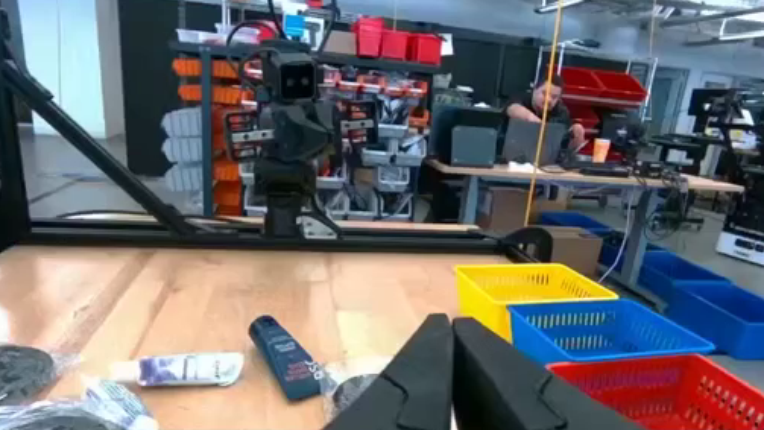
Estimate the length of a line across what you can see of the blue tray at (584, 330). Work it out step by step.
Real span ≈ 15.9 cm
Edges: (512, 335), (677, 325)
Span in pixels = √((677 − 512)² + (335 − 325)²) = 165 px
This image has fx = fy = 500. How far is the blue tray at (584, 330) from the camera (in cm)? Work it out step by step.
Depth = focal length × real span ÷ span in pixels = 500 × 15.9 ÷ 165 = 48.2 cm
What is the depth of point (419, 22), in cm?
403.1
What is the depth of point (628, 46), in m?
4.315
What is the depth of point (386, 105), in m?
2.201
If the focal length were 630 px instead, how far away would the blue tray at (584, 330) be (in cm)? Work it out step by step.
Depth = focal length × real span ÷ span in pixels = 630 × 15.9 ÷ 165 = 60.7 cm
